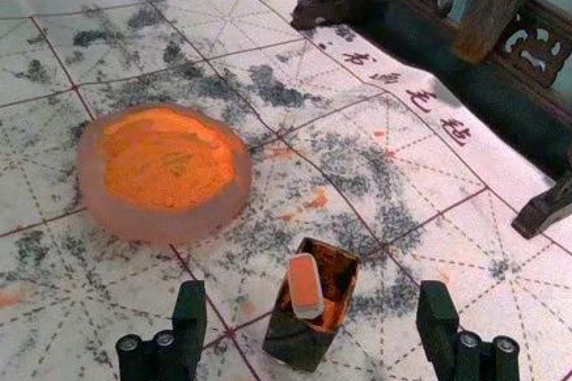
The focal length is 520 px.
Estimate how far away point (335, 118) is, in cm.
35.5
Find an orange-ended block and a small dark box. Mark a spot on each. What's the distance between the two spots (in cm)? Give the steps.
Orange-ended block: pixel (304, 284), depth ≈ 18.0 cm
Small dark box: pixel (299, 339), depth ≈ 20.5 cm
Difference in the image plane ≈ 2.9 cm
Depth difference = 20.5 - 18.0 = 2.5 cm
Straight-line distance = √(difference in the image plane² + depth difference²) = √(2.9² + 2.5²) = 3.8 cm
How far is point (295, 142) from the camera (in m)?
0.334
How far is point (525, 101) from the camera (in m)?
0.414
